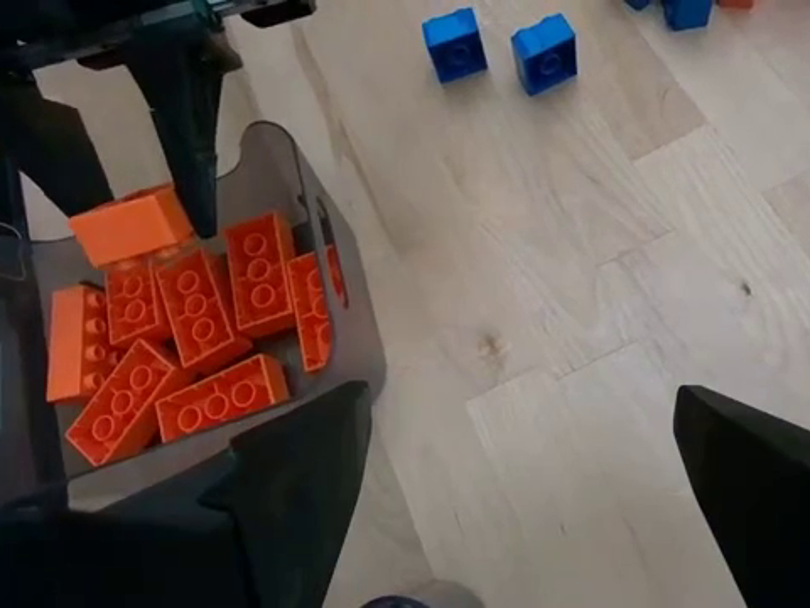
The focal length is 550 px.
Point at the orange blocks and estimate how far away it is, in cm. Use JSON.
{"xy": [189, 338], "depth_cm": 29.7}
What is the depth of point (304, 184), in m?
0.26
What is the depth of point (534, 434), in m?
0.27
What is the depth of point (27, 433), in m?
0.28
